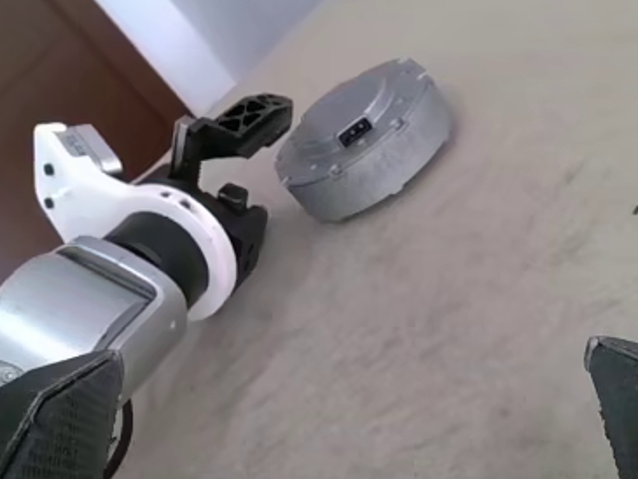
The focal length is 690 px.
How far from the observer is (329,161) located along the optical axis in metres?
0.333

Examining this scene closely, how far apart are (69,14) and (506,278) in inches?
38.21

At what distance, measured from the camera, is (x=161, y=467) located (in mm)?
294

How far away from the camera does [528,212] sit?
259 millimetres

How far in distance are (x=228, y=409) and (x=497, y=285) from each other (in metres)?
0.128

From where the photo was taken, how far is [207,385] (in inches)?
12.48

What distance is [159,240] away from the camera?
0.286 meters

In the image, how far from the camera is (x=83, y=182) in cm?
31.1

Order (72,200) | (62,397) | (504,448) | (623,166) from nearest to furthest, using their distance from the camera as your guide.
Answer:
(62,397) < (504,448) < (623,166) < (72,200)

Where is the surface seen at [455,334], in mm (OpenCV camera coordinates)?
(47, 33, 237)

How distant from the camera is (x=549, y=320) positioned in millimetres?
215

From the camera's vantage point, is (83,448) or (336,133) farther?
(336,133)

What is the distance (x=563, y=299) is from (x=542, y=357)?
0.022 metres

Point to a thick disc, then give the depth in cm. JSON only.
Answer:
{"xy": [366, 140], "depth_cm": 32.6}

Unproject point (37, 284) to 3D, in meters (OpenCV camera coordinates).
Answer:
(-0.102, 0.016, 0.246)

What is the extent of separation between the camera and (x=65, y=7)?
3.390 ft

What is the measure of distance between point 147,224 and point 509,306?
15.2 centimetres
